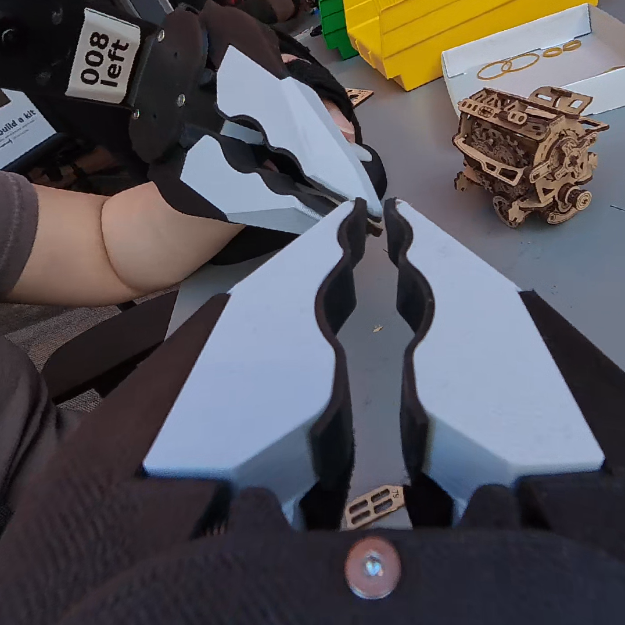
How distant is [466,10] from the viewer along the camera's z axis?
18.46 inches

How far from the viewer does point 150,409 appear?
79mm

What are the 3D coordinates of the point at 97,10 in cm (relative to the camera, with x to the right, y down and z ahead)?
(-9.2, -13.2, 20.1)

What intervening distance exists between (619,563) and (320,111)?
154 millimetres

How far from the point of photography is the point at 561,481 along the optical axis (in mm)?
62

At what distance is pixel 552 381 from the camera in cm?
7.4

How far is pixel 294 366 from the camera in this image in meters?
0.083

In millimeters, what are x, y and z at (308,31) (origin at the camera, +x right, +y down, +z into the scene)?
(-9, -639, 987)

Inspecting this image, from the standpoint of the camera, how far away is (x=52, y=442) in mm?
383

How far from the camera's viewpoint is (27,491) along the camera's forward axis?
1.147 ft

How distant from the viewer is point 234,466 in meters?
0.070

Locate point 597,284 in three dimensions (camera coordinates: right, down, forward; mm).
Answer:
(164, -16, 247)

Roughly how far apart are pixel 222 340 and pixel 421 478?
167mm

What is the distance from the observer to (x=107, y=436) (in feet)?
0.252
